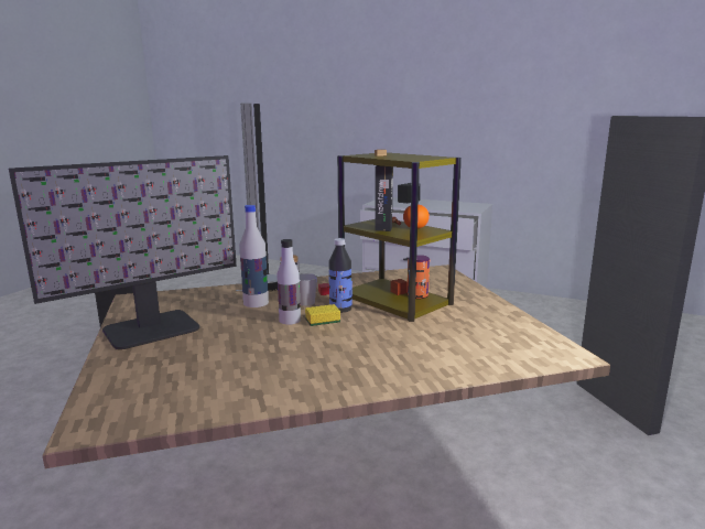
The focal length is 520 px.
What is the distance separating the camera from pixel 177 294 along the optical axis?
1672 millimetres

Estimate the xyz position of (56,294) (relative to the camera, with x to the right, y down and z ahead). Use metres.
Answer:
(-0.706, 0.072, 1.244)

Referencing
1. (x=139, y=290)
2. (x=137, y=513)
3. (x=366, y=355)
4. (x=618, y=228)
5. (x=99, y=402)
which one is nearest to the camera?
(x=99, y=402)

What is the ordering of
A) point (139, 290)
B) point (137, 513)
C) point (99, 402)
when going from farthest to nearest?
point (137, 513)
point (139, 290)
point (99, 402)

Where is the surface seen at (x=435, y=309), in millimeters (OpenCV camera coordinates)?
(244, 131, 1527)

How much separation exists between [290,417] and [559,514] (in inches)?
48.71

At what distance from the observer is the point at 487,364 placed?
120.3 cm

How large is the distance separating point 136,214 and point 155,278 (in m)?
0.18

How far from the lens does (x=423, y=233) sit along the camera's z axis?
1.49 metres

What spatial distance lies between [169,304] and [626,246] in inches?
72.13

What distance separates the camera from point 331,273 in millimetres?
1494

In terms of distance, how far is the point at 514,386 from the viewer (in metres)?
1.14

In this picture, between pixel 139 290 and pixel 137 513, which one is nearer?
pixel 139 290

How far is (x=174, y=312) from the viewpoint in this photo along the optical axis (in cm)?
149.9

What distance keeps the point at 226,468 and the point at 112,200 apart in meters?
1.19

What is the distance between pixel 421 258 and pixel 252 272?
0.50 meters

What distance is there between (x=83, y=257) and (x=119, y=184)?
0.644 ft

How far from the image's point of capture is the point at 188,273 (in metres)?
1.43

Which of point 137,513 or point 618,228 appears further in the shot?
point 618,228

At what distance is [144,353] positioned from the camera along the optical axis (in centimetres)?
127.0

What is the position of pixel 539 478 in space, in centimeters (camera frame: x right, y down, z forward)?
(69.1, 79.2, 192.7)

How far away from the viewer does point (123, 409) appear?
1031 millimetres
